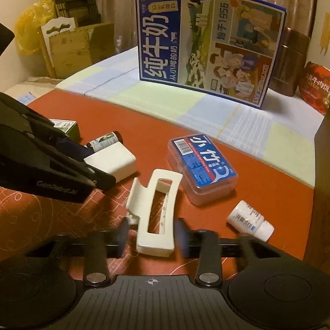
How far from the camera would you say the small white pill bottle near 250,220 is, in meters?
0.166
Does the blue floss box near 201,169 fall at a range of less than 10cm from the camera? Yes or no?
no
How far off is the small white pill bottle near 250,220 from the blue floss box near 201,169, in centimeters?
7.3
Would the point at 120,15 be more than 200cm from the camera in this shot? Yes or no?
no
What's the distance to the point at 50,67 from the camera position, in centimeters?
110.0
